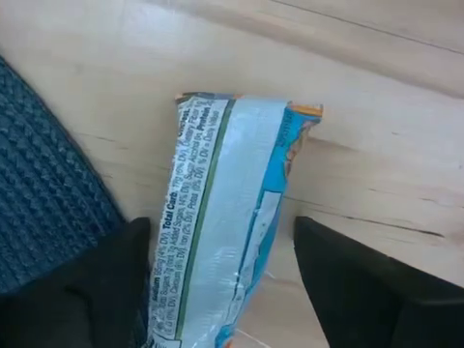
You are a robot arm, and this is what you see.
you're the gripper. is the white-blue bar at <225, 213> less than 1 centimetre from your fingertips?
No
